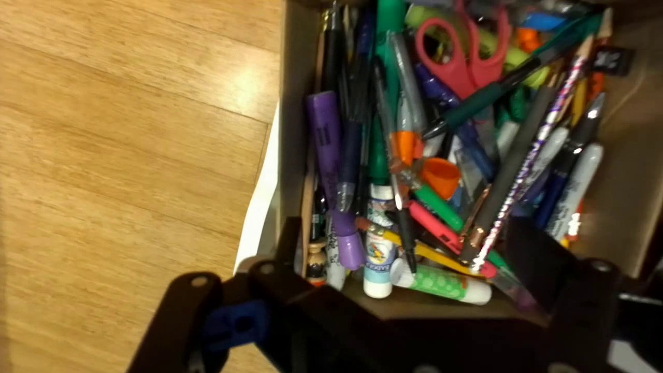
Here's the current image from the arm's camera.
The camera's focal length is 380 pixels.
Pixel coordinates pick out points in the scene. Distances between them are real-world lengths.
1. What distance is there between point (126, 188) and point (547, 358)?
approximately 98.8 cm
2. How far is point (512, 147) from me, looking through this camera?
approximately 24.5 cm
3. Please report the distance between the lens and point (142, 180).
approximately 89.2 cm
4. dist point (584, 181) to point (39, 289)?
approximately 125.8 cm
5. How far is point (126, 188) from me, looking through this camera?
approximately 90.3 cm
6. Would you say point (547, 358) sits under 20 cm away from the camera? (Y/N)
Y
7. What's the 3D distance point (512, 147) to point (142, 180)?
approximately 85.9 cm
8. nearer the camera? point (190, 145) or point (584, 181)
point (584, 181)
